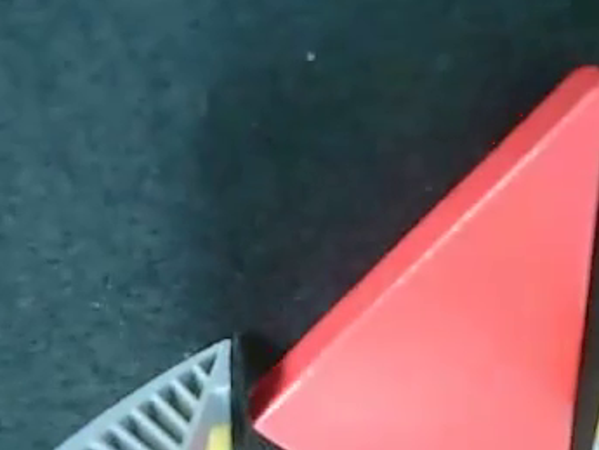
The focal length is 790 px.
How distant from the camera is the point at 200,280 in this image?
0.112 meters

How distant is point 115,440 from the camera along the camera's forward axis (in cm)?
10.1

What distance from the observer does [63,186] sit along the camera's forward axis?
105 mm

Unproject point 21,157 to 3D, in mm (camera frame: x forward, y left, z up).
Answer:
(104, 37, 9)

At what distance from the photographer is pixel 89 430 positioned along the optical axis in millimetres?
100

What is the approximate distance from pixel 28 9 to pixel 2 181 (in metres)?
0.023

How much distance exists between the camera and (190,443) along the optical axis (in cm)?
10.0

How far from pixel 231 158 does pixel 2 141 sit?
0.098 ft

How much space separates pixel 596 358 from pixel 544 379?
1.1cm

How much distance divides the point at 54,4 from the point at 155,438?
0.056 m

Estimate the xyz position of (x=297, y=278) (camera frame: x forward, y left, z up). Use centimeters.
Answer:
(11.3, 0.0, -0.8)

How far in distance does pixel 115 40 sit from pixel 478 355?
0.065 metres

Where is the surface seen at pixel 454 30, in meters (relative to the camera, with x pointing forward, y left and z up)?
(0.099, -0.019, 0.024)

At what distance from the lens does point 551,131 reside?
0.326ft

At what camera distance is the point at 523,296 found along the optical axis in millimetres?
108

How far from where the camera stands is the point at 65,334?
114 mm

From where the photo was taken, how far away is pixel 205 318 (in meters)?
0.114

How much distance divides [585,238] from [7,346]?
0.083 metres
